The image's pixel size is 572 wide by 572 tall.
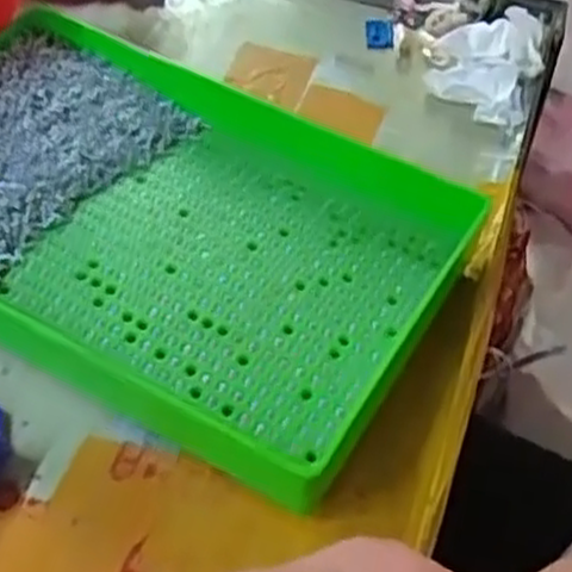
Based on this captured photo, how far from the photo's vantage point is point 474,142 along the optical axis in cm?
45.0

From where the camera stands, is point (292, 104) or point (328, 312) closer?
point (328, 312)

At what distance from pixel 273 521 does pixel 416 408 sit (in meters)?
0.074

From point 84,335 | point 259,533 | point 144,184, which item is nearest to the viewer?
point 259,533

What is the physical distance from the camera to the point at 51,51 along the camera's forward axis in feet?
1.406

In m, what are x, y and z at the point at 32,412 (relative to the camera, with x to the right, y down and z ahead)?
(-0.092, 0.046, 0.348)

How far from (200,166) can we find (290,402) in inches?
5.06

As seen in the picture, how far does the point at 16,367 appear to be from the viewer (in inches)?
14.08

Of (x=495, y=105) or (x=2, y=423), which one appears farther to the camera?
(x=495, y=105)

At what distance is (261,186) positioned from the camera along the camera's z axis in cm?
40.9

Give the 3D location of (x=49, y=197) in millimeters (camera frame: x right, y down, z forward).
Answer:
(-99, -38, 390)

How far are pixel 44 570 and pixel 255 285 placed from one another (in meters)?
0.128

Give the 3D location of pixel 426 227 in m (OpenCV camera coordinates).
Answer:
(0.061, -0.026, 0.391)

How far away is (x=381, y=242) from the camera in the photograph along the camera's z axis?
390mm

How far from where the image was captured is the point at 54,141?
1.319ft

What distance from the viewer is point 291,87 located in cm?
46.8

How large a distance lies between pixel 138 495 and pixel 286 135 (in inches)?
6.49

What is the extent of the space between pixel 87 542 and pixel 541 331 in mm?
479

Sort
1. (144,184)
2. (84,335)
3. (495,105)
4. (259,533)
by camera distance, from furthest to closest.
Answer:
1. (495,105)
2. (144,184)
3. (84,335)
4. (259,533)

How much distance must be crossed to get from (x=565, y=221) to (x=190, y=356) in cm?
58.5

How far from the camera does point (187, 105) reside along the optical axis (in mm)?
424

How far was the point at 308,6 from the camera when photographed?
1.683 ft

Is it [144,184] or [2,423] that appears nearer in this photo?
[2,423]
